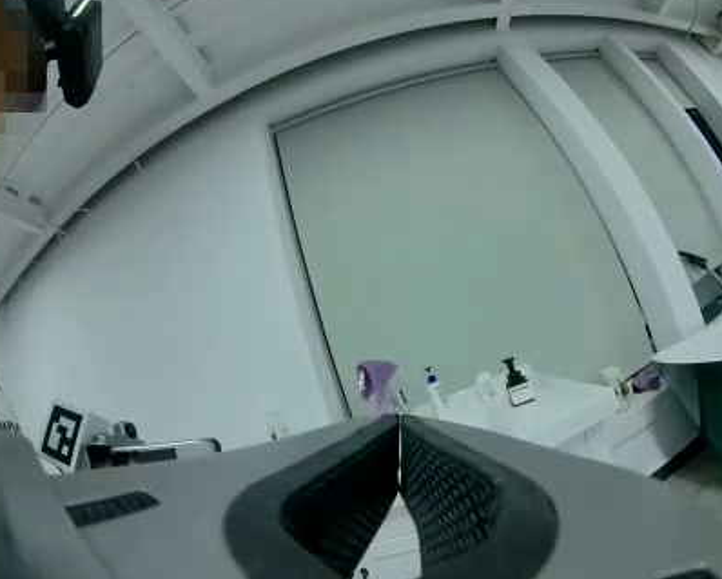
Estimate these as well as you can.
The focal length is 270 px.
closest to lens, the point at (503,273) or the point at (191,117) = point at (503,273)
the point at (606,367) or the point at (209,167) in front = point at (606,367)
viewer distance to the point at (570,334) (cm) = 101.3
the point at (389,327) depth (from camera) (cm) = 120.7
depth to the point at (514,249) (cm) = 113.7
